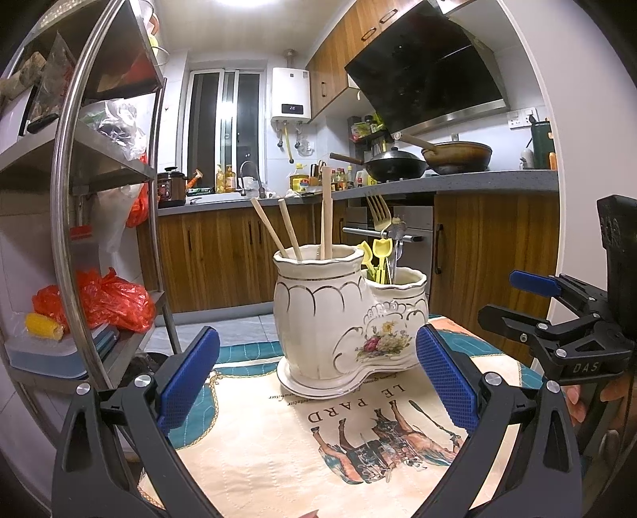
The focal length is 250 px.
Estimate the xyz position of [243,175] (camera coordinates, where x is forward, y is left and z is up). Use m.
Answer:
(1.995, 0.629, 0.747)

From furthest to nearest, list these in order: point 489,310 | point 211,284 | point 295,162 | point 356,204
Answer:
point 295,162, point 211,284, point 356,204, point 489,310

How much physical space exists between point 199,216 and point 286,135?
3.743 ft

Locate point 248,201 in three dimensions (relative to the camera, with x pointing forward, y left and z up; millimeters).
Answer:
(1498, 426, 380)

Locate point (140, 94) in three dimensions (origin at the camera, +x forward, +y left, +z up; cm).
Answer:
(59.8, 67.7, 64.6)

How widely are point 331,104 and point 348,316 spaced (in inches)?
74.04

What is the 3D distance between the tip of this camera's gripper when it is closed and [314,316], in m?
0.068

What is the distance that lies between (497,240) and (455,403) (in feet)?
1.902

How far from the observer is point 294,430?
18.8 centimetres

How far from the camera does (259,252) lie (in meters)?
1.578

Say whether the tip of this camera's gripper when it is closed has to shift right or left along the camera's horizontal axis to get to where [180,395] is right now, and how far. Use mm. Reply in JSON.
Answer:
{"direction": "left", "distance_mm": 48}

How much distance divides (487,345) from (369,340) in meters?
0.218

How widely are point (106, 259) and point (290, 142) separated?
5.831 feet

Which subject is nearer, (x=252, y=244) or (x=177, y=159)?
(x=252, y=244)

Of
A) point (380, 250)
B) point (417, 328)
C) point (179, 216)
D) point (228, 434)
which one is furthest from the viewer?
point (179, 216)

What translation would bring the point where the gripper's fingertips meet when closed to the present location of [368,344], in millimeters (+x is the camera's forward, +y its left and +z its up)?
(95, -52, -47)

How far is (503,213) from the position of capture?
0.447 meters

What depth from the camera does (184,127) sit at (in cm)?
180.1

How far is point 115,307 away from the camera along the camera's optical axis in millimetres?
408

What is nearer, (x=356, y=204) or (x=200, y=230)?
(x=356, y=204)

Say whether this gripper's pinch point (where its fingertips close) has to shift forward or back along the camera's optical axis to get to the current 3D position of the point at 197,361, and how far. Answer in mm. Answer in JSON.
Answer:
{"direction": "back", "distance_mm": 44}

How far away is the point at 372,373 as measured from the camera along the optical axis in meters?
0.270

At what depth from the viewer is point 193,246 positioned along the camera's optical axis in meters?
1.417

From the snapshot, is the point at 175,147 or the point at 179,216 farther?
the point at 175,147

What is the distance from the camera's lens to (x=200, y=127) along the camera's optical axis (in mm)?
1859

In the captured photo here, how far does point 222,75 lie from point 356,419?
2.738 metres

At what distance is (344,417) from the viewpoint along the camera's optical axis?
20.3 centimetres
